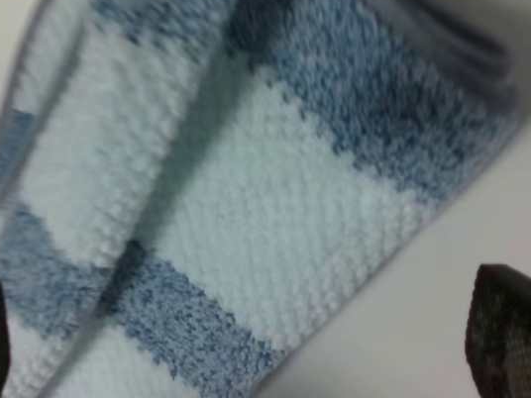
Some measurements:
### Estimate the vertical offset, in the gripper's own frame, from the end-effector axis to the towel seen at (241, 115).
0.9 cm up.

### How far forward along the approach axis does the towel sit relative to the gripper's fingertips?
10.3 cm.

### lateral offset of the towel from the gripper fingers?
0.6 cm right.

